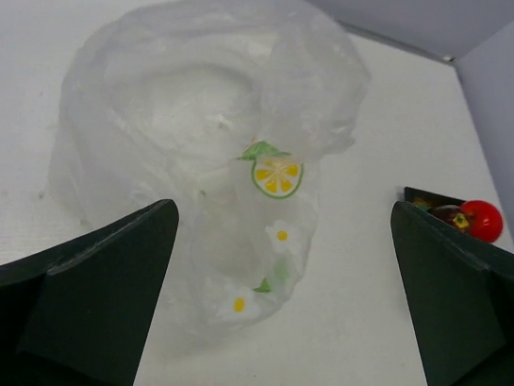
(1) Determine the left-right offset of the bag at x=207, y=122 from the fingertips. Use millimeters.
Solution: 123 mm to the left
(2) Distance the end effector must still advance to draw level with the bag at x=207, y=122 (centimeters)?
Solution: 29.4 cm
